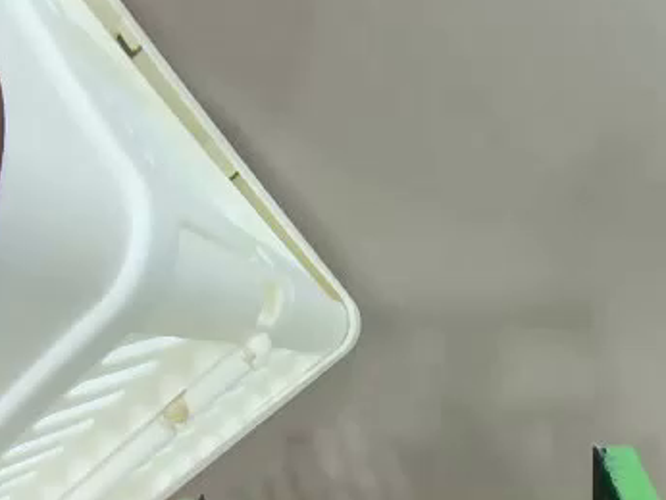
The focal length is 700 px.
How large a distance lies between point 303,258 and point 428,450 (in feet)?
0.27

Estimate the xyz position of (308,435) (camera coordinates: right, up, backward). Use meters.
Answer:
(-0.009, -0.066, -0.243)

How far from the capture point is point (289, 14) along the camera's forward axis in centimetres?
27.6

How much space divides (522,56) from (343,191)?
0.09m

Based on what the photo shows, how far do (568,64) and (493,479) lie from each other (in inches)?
6.34

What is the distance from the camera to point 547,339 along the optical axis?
239 mm

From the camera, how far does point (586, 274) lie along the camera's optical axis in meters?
0.24

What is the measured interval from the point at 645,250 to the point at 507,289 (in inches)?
2.17

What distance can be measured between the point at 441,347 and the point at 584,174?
84 mm

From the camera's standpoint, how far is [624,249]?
0.793 feet

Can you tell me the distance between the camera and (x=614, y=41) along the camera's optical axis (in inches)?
10.15

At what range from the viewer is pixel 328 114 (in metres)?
0.27

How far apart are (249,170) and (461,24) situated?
102mm

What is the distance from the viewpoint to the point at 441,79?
0.861 feet

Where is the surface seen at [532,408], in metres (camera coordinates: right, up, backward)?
(0.070, -0.056, -0.235)

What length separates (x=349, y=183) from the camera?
0.847 ft

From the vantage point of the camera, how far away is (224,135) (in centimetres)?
26.7

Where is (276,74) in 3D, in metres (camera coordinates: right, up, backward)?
(-0.023, 0.070, -0.271)
